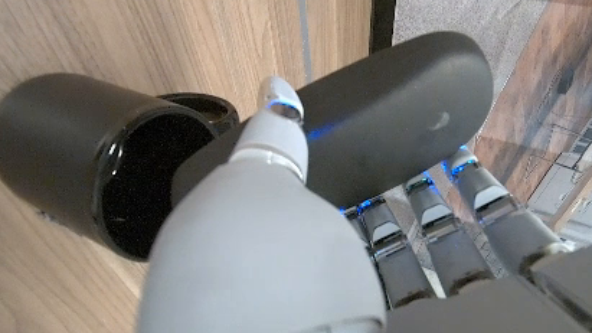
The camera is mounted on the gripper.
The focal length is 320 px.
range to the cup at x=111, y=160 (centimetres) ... 18
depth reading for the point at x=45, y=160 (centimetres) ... 19
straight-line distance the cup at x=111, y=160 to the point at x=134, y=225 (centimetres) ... 6
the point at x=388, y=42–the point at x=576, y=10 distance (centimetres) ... 31
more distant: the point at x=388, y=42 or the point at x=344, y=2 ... point at x=388, y=42
